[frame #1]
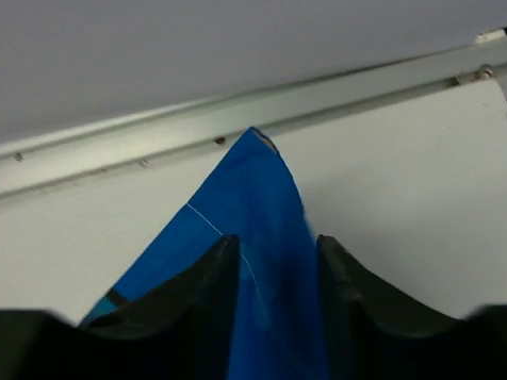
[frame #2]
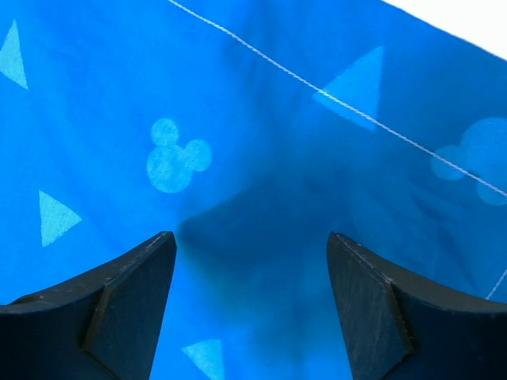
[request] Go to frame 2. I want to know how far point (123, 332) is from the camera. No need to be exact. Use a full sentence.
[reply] The camera depth at point (123, 332) is 92 mm.
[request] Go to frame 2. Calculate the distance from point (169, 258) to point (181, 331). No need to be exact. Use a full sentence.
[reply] Point (169, 258) and point (181, 331) are 57 mm apart.
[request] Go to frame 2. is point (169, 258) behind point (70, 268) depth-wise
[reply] No
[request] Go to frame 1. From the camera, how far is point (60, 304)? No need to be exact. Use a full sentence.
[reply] The range from the camera to point (60, 304) is 257 mm.
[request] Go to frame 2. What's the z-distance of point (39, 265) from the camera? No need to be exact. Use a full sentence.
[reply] The camera is separated from point (39, 265) by 192 mm.
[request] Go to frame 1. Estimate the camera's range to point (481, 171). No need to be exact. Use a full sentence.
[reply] The distance between the camera and point (481, 171) comes out to 264 mm.
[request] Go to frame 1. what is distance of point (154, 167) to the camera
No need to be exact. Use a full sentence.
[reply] Relative to the camera, point (154, 167) sits at a depth of 279 mm.
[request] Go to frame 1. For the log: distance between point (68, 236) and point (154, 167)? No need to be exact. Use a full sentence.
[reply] The estimated distance from point (154, 167) to point (68, 236) is 68 mm.
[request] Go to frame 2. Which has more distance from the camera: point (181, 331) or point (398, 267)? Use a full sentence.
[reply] For point (398, 267) versus point (181, 331), the deeper object is point (181, 331).
